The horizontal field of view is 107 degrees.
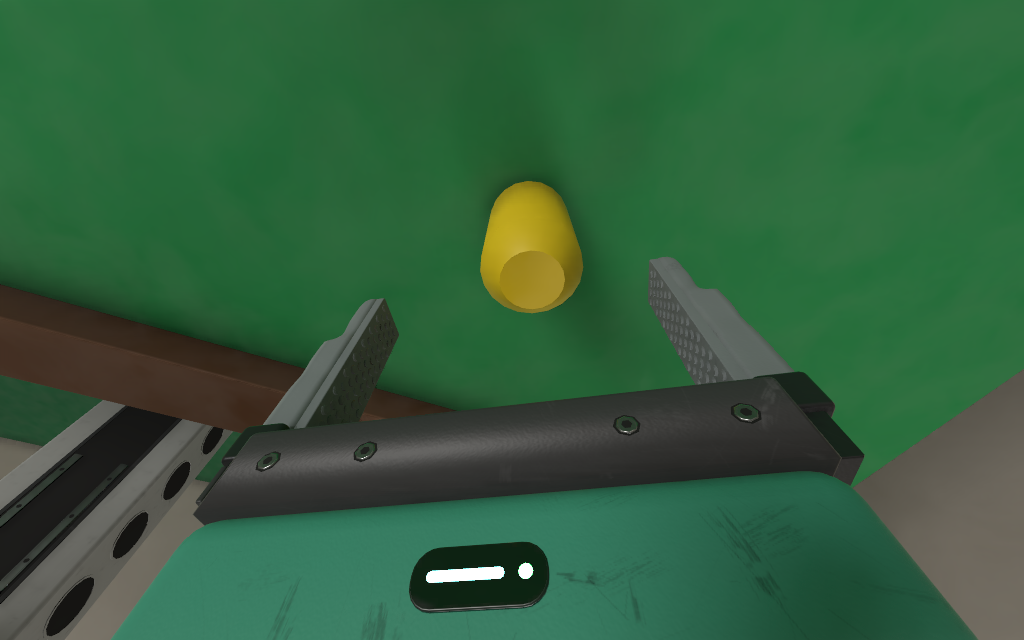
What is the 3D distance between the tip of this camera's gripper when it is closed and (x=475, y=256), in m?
0.056

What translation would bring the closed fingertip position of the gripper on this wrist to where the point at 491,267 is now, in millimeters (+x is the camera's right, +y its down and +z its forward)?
(-9, -11, -22)

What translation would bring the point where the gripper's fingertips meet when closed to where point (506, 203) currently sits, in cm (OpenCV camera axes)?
(-0.4, -4.2, 0.2)

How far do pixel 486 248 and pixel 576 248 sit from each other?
0.034 metres

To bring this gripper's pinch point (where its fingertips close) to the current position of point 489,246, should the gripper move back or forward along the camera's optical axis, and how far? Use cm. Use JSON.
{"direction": "back", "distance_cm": 2.2}

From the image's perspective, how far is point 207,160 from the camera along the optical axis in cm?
18.5

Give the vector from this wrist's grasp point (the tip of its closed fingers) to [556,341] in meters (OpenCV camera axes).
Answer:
(0.026, 0.022, 0.074)

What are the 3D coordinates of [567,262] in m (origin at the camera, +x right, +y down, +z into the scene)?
(0.020, -0.021, 0.140)

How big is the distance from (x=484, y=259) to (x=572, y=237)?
1.33 inches

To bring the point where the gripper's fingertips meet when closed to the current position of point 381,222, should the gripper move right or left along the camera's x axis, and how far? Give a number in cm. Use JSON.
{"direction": "left", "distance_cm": 7.0}

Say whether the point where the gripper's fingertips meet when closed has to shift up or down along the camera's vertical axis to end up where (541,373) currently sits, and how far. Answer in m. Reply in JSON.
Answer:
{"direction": "down", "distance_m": 0.044}

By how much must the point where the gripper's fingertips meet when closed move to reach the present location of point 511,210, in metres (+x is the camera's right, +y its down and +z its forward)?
(-0.002, -0.035, -0.012)

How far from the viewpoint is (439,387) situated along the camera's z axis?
26.2cm

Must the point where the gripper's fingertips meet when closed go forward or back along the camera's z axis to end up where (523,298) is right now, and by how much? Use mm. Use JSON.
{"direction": "back", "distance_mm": 20}

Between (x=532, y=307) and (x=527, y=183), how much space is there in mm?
70

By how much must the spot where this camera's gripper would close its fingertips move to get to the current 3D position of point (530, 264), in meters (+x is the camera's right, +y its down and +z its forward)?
(0.005, -0.011, -0.027)

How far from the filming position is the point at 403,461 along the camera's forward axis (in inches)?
2.82

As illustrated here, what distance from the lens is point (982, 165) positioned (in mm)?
179

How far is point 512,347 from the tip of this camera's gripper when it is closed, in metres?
0.082

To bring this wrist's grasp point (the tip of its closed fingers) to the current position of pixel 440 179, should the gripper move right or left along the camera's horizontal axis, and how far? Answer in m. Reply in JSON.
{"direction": "left", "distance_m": 0.037}
